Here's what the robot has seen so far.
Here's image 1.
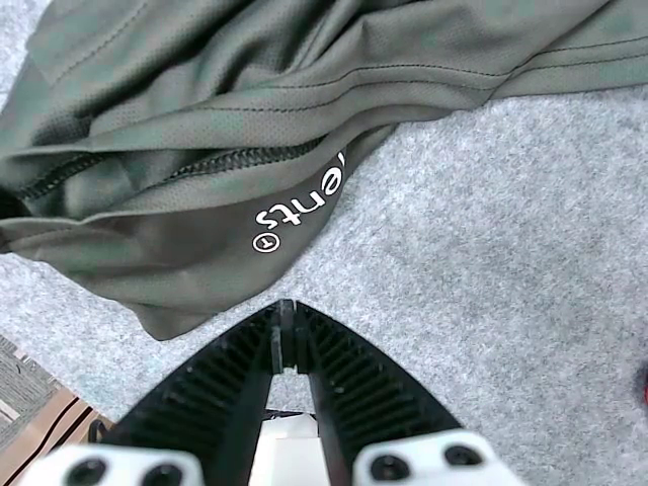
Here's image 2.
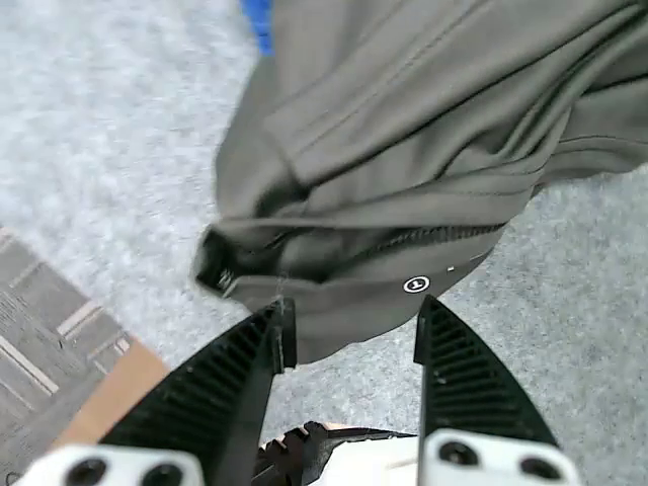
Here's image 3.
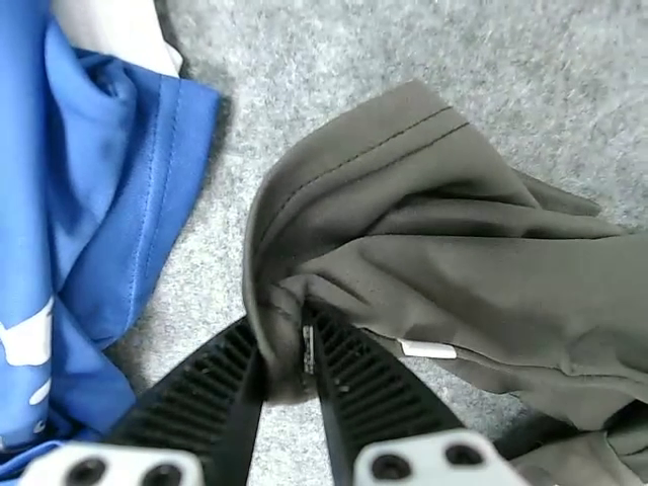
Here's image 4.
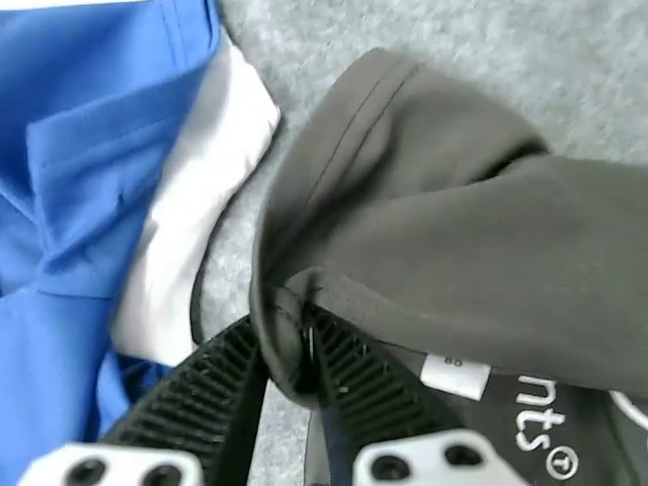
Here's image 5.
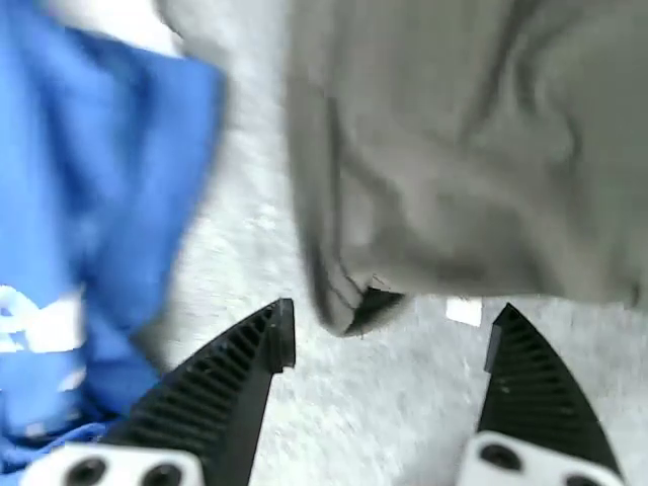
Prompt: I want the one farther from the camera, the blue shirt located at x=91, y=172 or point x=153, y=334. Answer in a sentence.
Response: Comparing the blue shirt located at x=91, y=172 with point x=153, y=334, the object at greater depth is point x=153, y=334.

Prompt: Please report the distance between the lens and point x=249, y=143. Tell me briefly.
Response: Point x=249, y=143 has a depth from the camera of 180 mm.

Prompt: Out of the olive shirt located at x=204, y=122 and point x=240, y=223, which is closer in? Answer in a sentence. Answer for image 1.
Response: Between point x=240, y=223 and the olive shirt located at x=204, y=122, the nearer to the camera turns out to be the olive shirt located at x=204, y=122.

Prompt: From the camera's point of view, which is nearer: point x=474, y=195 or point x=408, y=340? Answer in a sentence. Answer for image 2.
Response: Point x=474, y=195 and point x=408, y=340 differ in depth, and the closer of them is point x=474, y=195.

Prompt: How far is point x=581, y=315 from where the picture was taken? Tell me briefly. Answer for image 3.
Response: Measured from the camera, point x=581, y=315 is 172 mm away.

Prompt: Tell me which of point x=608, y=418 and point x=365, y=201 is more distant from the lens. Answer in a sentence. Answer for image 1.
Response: In terms of distance to the camera, between point x=608, y=418 and point x=365, y=201 the larger belongs to point x=608, y=418.

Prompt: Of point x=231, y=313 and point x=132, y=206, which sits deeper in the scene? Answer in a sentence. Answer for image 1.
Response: Of the two, point x=231, y=313 and point x=132, y=206, the farther is point x=231, y=313.

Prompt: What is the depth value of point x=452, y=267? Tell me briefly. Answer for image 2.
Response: The camera is separated from point x=452, y=267 by 230 mm.

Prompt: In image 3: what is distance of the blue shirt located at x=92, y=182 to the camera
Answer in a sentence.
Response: The blue shirt located at x=92, y=182 lies at roughly 135 mm from the camera.

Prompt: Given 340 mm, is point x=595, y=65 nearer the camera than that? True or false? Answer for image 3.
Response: true

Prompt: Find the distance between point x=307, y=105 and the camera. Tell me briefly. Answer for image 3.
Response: Point x=307, y=105 appears at a camera distance of 161 mm.

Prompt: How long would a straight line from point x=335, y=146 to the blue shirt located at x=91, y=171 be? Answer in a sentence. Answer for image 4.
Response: In the real scene, point x=335, y=146 and the blue shirt located at x=91, y=171 are separated by 73 mm, point to point.

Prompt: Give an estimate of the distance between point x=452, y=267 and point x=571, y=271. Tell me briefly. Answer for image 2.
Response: From point x=452, y=267 to point x=571, y=271 it is 64 mm.

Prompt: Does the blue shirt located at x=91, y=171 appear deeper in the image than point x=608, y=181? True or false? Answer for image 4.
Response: false

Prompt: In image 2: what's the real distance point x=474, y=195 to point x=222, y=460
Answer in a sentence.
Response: A string stretched from point x=474, y=195 to point x=222, y=460 would measure 154 mm.

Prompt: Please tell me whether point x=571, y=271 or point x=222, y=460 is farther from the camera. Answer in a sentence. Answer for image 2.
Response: Of the pair point x=571, y=271 and point x=222, y=460, the one farther out is point x=571, y=271.

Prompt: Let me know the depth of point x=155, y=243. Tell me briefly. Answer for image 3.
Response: The camera sees point x=155, y=243 at a depth of 168 mm.

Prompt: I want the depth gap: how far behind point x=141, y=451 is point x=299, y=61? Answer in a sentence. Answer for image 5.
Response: Measured from the camera, point x=299, y=61 sits behind point x=141, y=451 by 90 mm.

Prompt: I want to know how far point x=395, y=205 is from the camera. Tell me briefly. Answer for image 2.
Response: The depth of point x=395, y=205 is 199 mm.

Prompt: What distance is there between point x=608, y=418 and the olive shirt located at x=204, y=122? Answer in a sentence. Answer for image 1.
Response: The real-world distance between point x=608, y=418 and the olive shirt located at x=204, y=122 is approximately 273 mm.

